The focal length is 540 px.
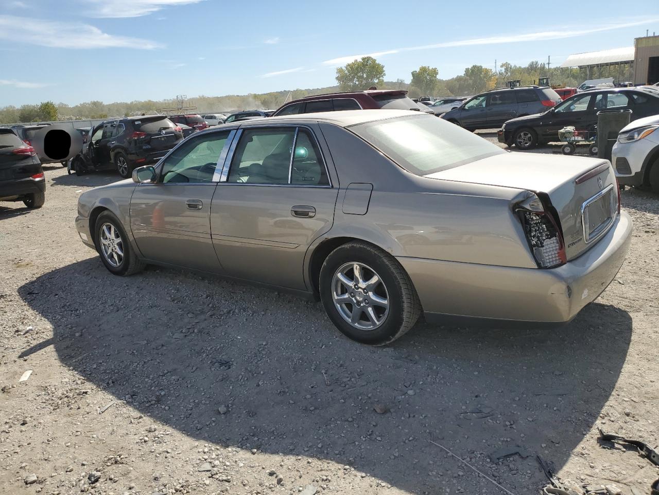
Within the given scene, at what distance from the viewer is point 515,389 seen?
3.25 m

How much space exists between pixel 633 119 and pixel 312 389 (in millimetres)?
12363

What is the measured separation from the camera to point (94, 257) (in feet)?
22.6

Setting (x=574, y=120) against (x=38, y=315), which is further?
(x=574, y=120)

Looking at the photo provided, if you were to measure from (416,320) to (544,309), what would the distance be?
34.8 inches

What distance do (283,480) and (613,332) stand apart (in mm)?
2553

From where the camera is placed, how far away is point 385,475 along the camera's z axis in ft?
8.63

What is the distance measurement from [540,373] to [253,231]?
2.33 metres

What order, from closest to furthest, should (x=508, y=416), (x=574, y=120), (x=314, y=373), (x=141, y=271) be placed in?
(x=508, y=416)
(x=314, y=373)
(x=141, y=271)
(x=574, y=120)

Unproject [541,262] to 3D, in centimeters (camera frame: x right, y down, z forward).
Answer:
(121, 8, 305)

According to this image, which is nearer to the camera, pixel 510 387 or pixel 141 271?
pixel 510 387

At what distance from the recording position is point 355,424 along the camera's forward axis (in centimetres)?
305

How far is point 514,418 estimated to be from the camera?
2.96 metres

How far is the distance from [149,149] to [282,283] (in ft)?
37.2

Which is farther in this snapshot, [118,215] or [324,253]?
[118,215]

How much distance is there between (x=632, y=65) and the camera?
200 feet

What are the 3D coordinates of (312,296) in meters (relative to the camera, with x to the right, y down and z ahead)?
(-0.13, 0.38, 4.17)

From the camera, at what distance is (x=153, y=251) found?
17.6 feet

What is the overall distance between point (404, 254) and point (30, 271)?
5.20 meters

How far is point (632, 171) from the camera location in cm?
754

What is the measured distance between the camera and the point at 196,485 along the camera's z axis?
2.70 meters

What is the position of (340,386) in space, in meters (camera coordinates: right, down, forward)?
(0.07, 0.89, 3.45)

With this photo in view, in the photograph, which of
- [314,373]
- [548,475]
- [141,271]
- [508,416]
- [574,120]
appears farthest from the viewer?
[574,120]
